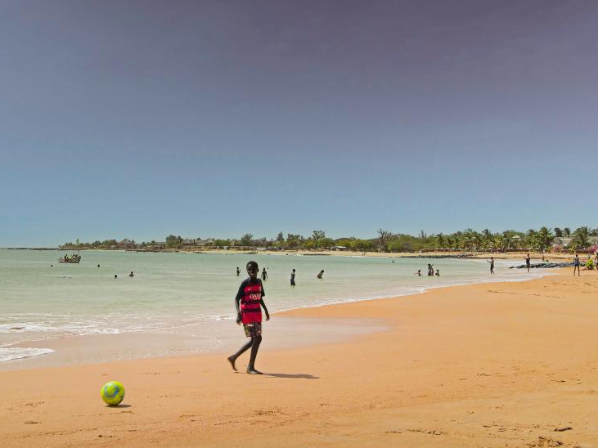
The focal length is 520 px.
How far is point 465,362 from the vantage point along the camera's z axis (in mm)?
10255

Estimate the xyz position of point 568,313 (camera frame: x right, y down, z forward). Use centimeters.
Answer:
(912, 306, 1944)

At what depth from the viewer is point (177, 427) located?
577cm

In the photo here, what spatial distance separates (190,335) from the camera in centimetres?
1478

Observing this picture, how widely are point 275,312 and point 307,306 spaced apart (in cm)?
316

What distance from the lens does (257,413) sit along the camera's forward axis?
6429mm

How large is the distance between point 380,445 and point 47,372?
6918mm

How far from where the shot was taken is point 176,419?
611cm

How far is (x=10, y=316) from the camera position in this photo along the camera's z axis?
18.6 meters

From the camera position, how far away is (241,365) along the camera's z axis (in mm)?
9990

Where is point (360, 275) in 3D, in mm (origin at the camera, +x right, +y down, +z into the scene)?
(6447, 5663, 58835)

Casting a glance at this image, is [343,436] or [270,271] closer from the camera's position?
[343,436]

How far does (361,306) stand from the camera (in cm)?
2373

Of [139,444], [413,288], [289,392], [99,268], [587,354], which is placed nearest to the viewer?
[139,444]

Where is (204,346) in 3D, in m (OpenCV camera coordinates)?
(-2.35, 3.02, 12.88)

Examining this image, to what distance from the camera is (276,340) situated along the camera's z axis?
13727mm

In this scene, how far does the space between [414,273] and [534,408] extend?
2449 inches

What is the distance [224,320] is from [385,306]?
830cm

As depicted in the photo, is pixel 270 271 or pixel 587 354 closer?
pixel 587 354

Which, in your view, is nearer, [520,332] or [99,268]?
[520,332]

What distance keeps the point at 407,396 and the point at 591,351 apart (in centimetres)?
597

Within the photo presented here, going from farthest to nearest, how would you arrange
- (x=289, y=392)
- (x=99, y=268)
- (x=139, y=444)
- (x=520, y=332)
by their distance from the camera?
(x=99, y=268)
(x=520, y=332)
(x=289, y=392)
(x=139, y=444)

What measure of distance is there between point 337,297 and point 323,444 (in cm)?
2514
